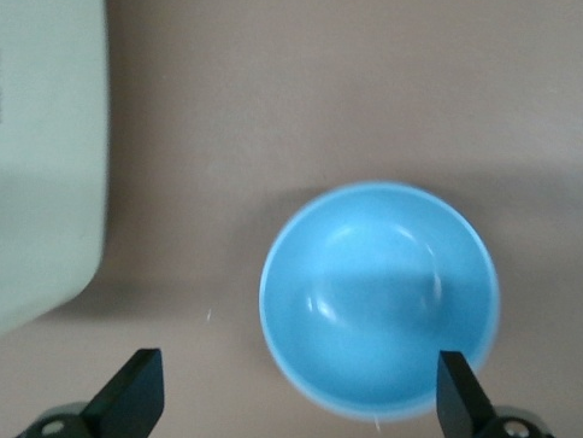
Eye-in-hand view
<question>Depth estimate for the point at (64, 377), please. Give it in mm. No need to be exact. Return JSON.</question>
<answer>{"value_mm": 320}</answer>
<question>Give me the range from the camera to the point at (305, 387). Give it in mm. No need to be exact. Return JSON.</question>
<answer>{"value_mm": 262}</answer>
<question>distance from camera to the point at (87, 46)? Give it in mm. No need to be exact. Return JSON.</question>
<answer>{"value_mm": 260}</answer>
